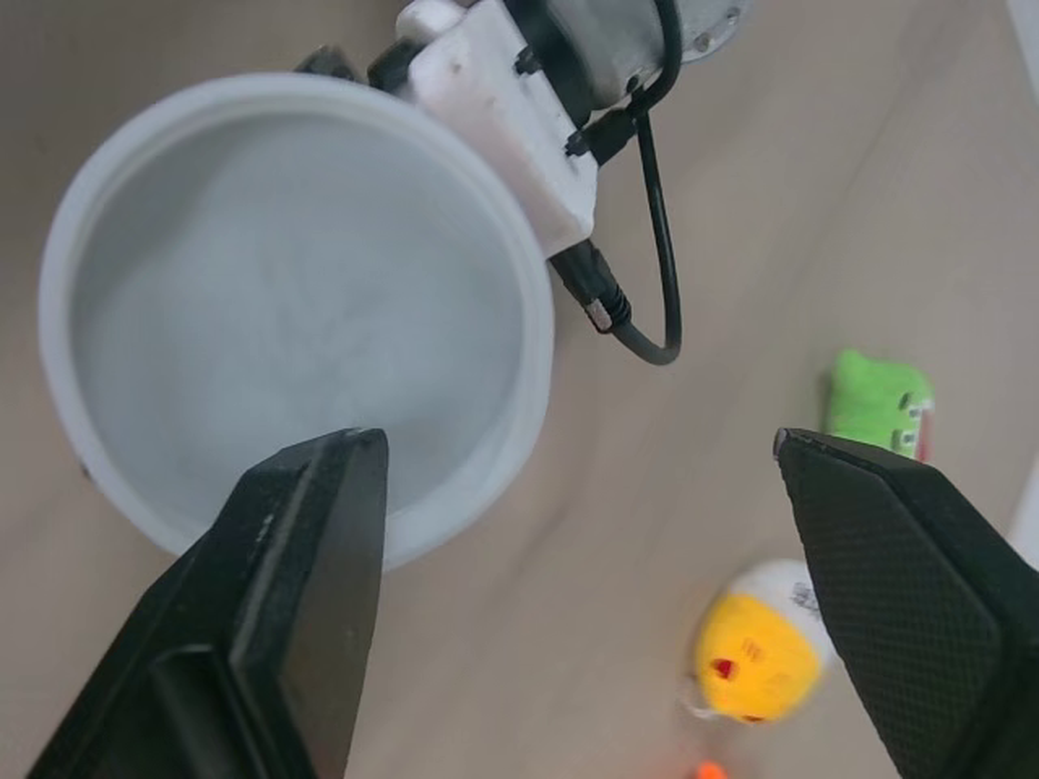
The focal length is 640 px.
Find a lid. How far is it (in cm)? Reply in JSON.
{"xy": [293, 309], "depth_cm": 10.0}
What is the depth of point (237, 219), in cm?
9.1
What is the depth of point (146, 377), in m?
0.089
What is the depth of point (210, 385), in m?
0.096
